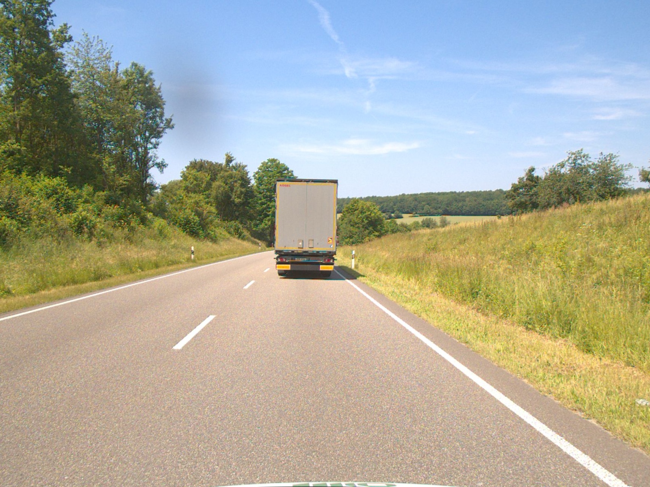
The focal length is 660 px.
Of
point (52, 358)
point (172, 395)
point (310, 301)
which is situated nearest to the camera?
point (172, 395)

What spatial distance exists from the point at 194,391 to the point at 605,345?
5.95 m

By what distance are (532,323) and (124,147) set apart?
2419 inches

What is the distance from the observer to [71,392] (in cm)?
650

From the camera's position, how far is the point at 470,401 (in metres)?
6.38

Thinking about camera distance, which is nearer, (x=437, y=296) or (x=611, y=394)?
(x=611, y=394)

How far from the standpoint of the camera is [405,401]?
21.3 ft

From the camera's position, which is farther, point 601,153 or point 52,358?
point 601,153

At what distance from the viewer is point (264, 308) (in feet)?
49.3

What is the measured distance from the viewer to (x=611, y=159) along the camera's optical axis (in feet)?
245

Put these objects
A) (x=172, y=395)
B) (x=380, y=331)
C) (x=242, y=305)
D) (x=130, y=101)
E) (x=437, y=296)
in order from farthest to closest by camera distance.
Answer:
(x=130, y=101) → (x=437, y=296) → (x=242, y=305) → (x=380, y=331) → (x=172, y=395)

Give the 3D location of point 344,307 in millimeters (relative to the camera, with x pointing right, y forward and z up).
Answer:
(451, 15498, -1439)

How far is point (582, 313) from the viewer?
405 inches

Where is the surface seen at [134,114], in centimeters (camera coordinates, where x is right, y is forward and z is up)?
(-1844, 6307, 1192)

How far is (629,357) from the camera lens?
8728 millimetres

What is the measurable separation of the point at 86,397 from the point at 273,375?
211cm

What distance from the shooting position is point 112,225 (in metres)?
40.7

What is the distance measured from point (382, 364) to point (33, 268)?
17292 mm

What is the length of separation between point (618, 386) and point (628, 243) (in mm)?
12077

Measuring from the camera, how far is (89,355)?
8.52 metres

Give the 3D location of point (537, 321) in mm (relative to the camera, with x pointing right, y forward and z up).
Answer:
(3870, 12081, -1356)

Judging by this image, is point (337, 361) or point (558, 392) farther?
point (337, 361)

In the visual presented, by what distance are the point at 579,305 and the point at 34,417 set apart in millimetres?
8342
